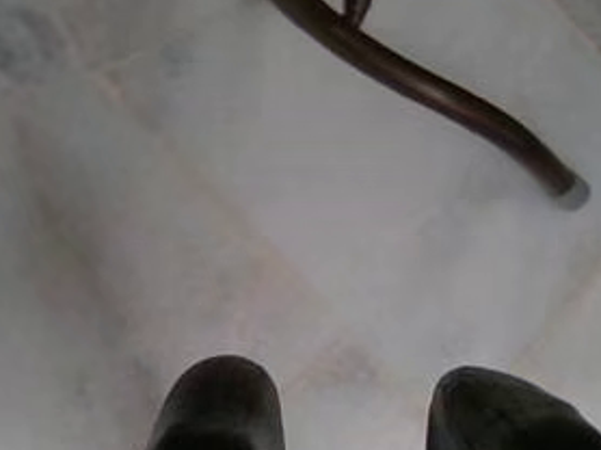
**Question:** What's the depth of the point at (x=48, y=347) in this frame? [cm]
**Answer:** 65.0 cm

**Question:** What is the depth value of the point at (x=104, y=146)? [cm]
**Answer:** 67.8 cm

**Question:** Depth estimate for the point at (x=232, y=286), please. [cm]
**Answer:** 66.6 cm

**Question:** Estimate how far from the lens the point at (x=1, y=55) is. [cm]
**Answer:** 68.5 cm

**Question:** Work out how far the point at (x=104, y=146) is from the point at (x=1, y=55). [cm]
**Answer:** 10.7 cm

**Question:** Range to the point at (x=286, y=81)? [cm]
**Answer:** 69.3 cm

**Question:** the depth at the point at (x=422, y=247)? [cm]
**Answer:** 67.8 cm

